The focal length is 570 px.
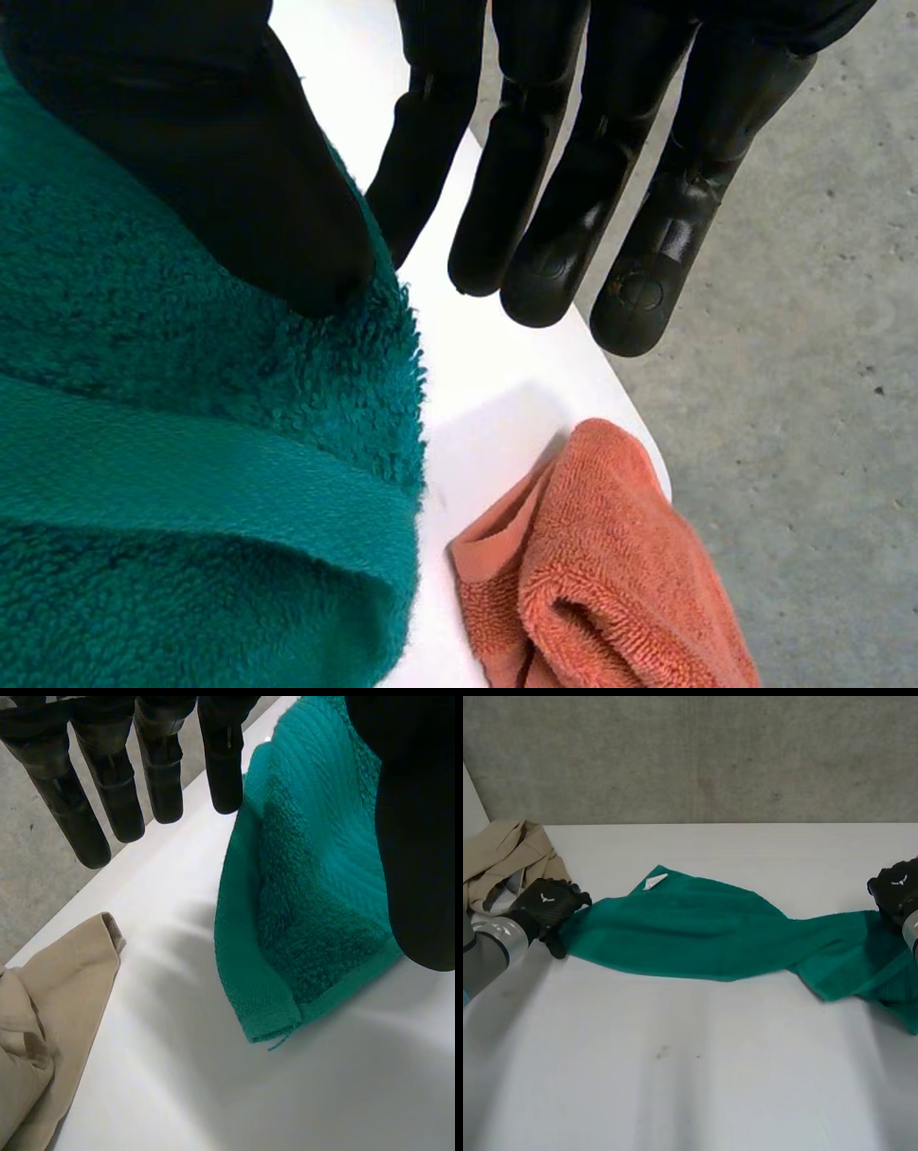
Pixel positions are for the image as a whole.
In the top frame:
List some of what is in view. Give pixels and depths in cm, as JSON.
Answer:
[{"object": "folded orange terry towel", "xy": [616, 571], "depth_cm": 21.1}]

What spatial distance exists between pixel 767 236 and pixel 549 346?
236mm

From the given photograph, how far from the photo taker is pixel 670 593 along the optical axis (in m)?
0.232

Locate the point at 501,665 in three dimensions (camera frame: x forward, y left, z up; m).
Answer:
(0.224, -0.019, -0.130)

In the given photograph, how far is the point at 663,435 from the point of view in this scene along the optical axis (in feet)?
2.005

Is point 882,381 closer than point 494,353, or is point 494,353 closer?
point 494,353

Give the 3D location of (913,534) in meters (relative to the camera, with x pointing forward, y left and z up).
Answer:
(0.549, -0.450, -0.191)

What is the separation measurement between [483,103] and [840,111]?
1.033 ft

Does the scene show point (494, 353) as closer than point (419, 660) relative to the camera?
No

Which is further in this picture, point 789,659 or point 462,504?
point 789,659

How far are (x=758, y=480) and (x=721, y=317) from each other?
18.3cm

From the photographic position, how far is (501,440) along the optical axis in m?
0.326

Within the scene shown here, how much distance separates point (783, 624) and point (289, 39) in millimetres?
744

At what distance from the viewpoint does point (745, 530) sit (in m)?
0.611

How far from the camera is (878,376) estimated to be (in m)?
0.519

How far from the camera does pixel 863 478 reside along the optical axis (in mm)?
550

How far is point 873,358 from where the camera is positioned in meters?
0.516

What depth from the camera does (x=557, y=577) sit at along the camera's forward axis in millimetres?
199
